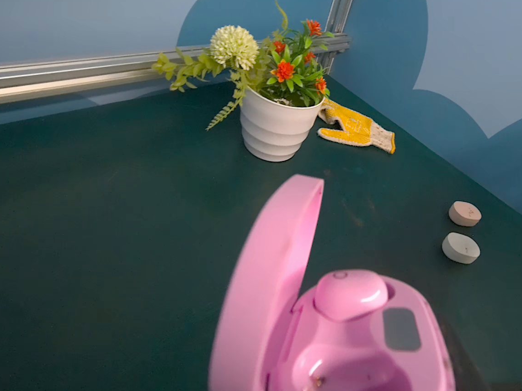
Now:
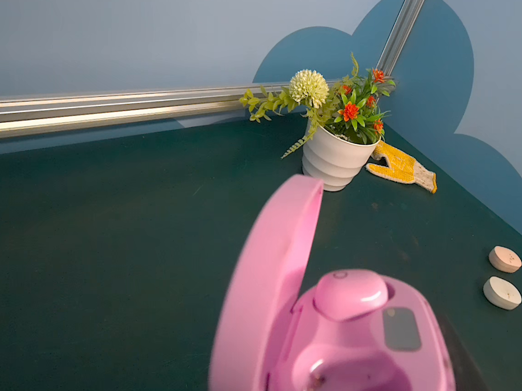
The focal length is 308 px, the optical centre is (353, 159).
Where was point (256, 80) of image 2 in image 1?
[181, 44]
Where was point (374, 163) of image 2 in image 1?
[327, 127]
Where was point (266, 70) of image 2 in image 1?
[190, 31]
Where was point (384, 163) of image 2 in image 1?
[338, 126]
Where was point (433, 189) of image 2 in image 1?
[392, 149]
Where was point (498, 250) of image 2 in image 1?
[457, 205]
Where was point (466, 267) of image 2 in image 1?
[424, 226]
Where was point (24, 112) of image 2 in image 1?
out of view
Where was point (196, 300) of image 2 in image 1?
[109, 300]
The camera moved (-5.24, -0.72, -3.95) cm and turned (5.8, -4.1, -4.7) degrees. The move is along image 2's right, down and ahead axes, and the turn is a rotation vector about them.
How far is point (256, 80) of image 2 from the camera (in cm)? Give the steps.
Same point in image 1: (181, 44)
Lens distortion: small, but non-square pixels can throw off triangulation
Depth by eye ≈ 59.4 cm
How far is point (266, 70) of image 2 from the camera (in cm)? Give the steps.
Same point in image 1: (190, 31)
Lens distortion: small, but non-square pixels can throw off triangulation
Depth by eye ≈ 59.6 cm
